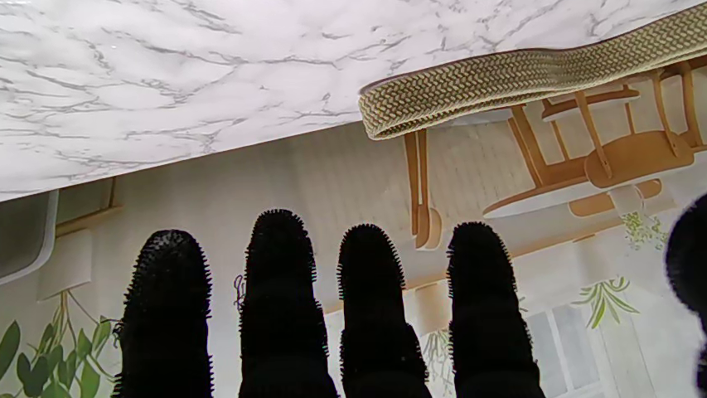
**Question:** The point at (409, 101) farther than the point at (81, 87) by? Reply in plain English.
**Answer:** Around 100 millimetres deeper.

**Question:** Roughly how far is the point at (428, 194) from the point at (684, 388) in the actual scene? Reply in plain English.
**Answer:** Roughly 385 millimetres in a straight line.

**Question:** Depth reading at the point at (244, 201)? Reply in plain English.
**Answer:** The camera is 503 millimetres from the point at (244, 201).

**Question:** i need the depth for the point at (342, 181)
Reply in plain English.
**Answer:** Depth: 511 millimetres.

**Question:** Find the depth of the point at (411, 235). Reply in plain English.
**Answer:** 504 millimetres or so.

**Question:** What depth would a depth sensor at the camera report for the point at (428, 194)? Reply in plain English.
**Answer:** It's 517 millimetres away.

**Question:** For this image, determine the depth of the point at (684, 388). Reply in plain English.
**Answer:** The point at (684, 388) sits about 513 millimetres away.

